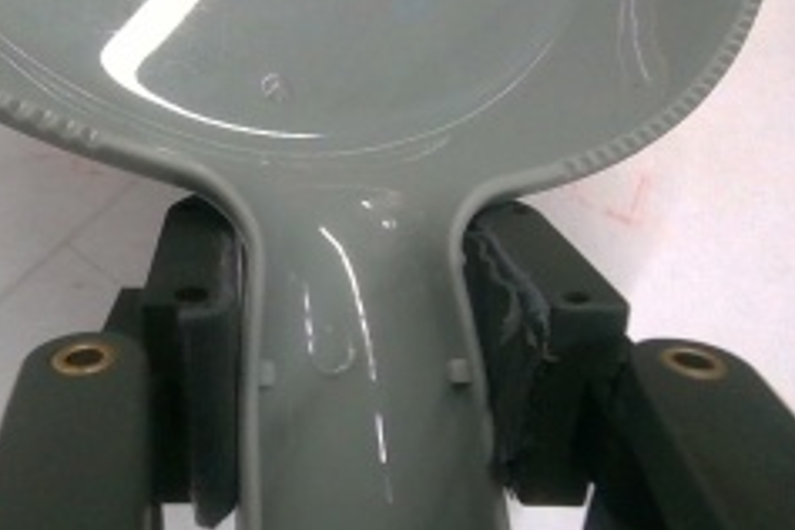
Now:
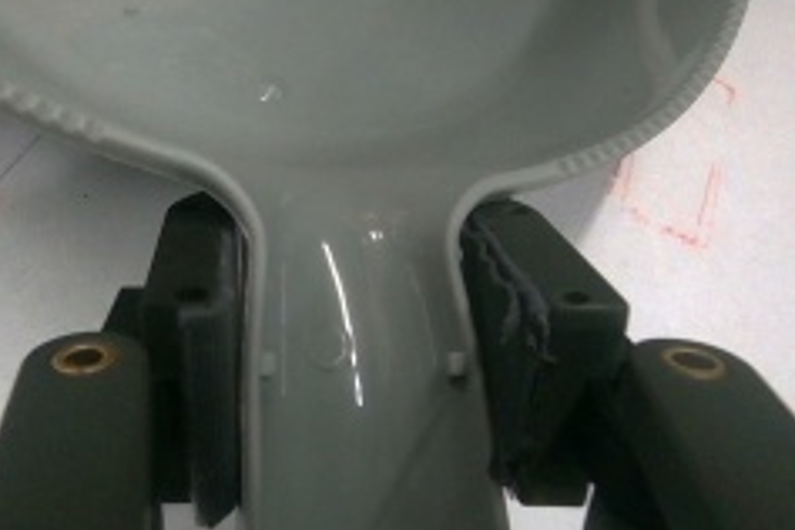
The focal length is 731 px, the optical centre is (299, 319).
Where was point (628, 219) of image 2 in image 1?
[578, 205]
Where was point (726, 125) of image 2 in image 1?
[656, 151]
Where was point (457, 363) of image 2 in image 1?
moved
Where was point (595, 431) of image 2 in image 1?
on the gripper
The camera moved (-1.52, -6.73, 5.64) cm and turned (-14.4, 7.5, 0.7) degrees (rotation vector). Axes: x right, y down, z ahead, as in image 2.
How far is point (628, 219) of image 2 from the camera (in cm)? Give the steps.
Same point in image 1: (578, 205)
Lens distortion: small
Corrected for the turn = (578, 205) rotated by (14.4, -7.5, -0.7) degrees = (486, 11)
Parallax in y = 11 - 219 = -208 px
Pixels from centre = 11 - 319 = -308 px
Depth = (focal length · move down - pixels from centre · move ahead) / parallax = (731 · (-6.73) - (-308) · 5.64) / (-208) = (-4919.63 - (-1737.12)) / (-208) = -3182.51 / (-208) = 15.3 cm
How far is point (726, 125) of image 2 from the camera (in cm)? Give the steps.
Same point in image 1: (656, 151)
Lens distortion: small
Corrected for the turn = (656, 151) rotated by (14.4, -7.5, -0.7) degrees = (567, -47)
Parallax in y = -47 - 125 = -172 px
Pixels from centre = -47 - 319 = -366 px
Depth = (focal length · move down - pixels from centre · move ahead) / parallax = (731 · (-6.73) - (-366) · 5.64) / (-172) = (-4919.63 - (-2064.24)) / (-172) = -2855.39 / (-172) = 16.6 cm
